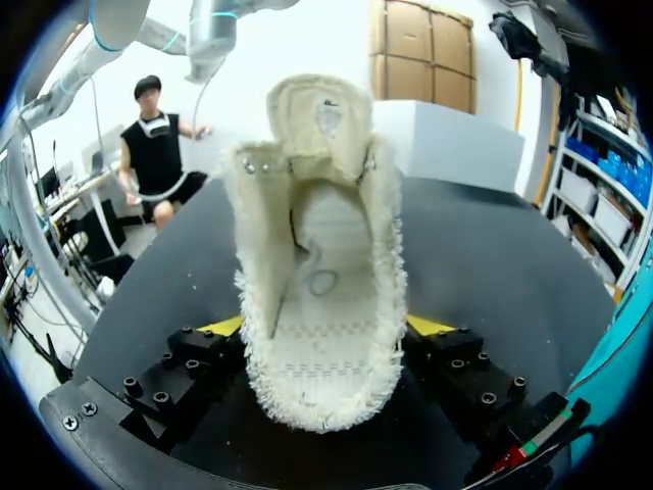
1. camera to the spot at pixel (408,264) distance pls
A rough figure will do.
7 inches.
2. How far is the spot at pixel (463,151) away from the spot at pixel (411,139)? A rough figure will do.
4 inches.
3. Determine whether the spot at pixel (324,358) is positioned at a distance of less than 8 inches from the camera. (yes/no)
Yes.
